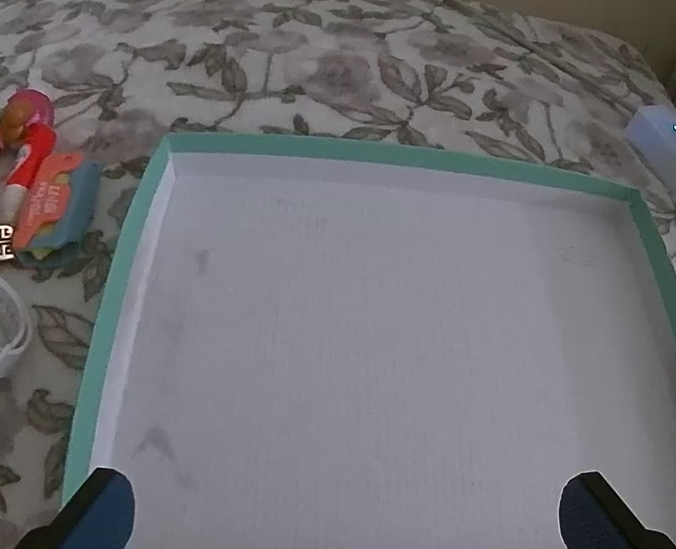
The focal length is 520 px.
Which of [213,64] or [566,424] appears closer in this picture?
[566,424]

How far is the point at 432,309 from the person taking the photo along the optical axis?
0.252 metres

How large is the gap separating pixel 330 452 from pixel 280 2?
401 millimetres

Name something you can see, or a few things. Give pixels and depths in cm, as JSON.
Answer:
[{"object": "orange packet", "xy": [49, 198], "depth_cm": 24.9}]

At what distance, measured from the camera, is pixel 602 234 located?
0.297 metres

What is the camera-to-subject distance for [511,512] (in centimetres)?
19.6

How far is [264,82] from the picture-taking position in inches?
13.53

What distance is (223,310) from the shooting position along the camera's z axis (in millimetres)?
240

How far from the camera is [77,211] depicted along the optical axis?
25.1 cm

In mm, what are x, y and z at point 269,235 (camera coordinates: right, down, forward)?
(-36, -21, 268)

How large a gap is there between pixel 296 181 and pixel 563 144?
8.09 inches

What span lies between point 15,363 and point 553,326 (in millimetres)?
274

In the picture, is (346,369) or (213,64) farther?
(213,64)

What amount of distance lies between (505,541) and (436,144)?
244 millimetres

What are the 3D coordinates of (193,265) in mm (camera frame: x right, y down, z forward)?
(-73, -5, 253)

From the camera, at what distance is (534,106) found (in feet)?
1.221

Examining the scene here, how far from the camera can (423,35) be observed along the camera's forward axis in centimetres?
41.8

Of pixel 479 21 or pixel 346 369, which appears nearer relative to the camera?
pixel 346 369
